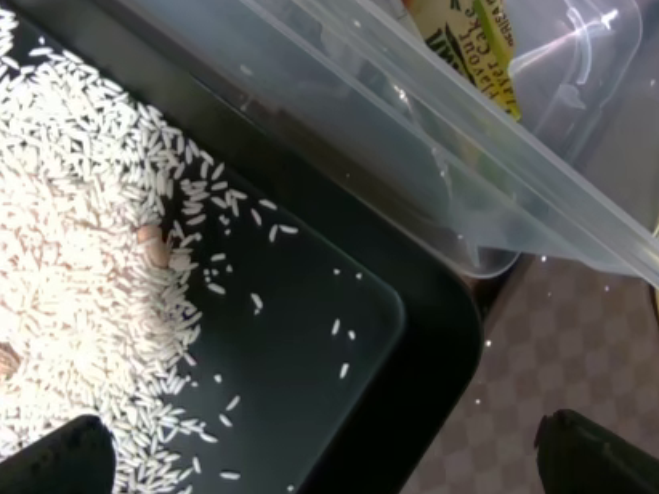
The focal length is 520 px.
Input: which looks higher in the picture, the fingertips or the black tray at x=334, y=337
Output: In the picture, the black tray at x=334, y=337 appears higher than the fingertips.
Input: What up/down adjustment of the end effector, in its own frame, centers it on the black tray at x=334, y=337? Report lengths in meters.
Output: Shift 0.044 m down.
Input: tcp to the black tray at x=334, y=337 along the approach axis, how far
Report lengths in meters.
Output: About 0.097 m along the axis.
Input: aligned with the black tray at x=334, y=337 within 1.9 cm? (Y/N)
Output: N.
